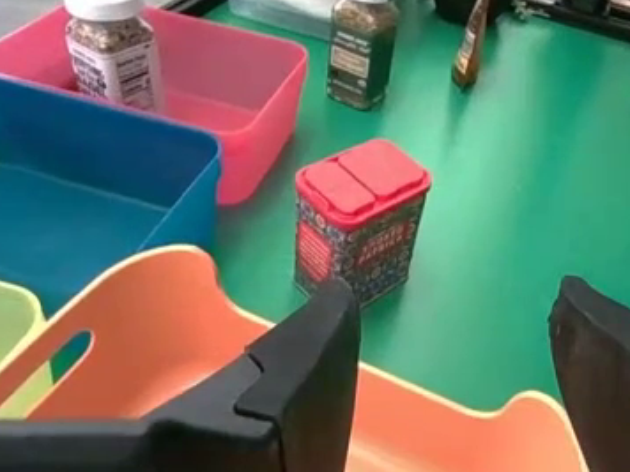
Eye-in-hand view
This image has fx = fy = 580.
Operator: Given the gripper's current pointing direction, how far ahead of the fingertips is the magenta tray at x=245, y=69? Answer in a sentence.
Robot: Measured along the approach axis, the fingertips are short of the magenta tray at x=245, y=69 by 38.4 centimetres.
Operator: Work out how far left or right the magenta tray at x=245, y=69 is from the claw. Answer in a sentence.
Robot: Laterally, the magenta tray at x=245, y=69 lies away from the gripper tips by 13.8 centimetres left.
